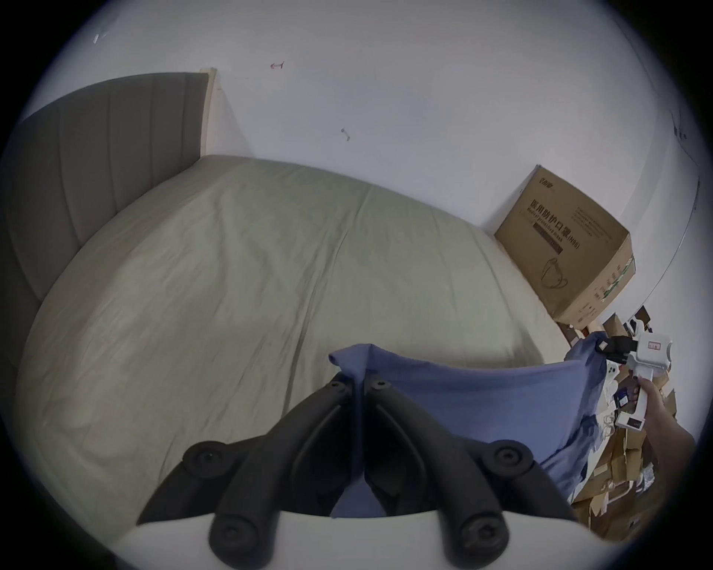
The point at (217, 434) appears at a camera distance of 15 centimeters.
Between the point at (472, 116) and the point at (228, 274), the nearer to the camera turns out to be the point at (228, 274).
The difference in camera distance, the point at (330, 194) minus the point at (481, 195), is -26 centimeters.
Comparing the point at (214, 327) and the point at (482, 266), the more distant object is the point at (482, 266).
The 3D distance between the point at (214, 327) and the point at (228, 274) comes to 9 centimeters.
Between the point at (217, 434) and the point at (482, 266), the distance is 75 centimeters.
